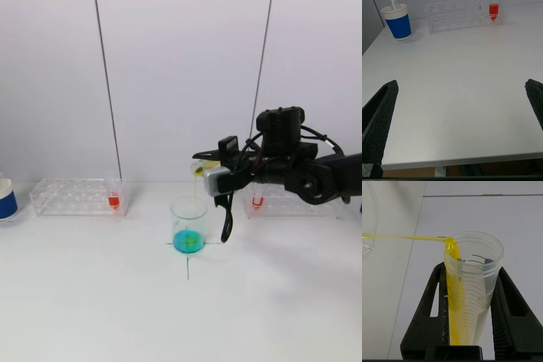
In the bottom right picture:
camera range to the surface at [396, 242] = 332mm.
depth at the thin yellow stream at pixel [405, 238] = 360mm.
less depth (the surface at [424, 233] vs the surface at [463, 300]) = The surface at [463, 300].
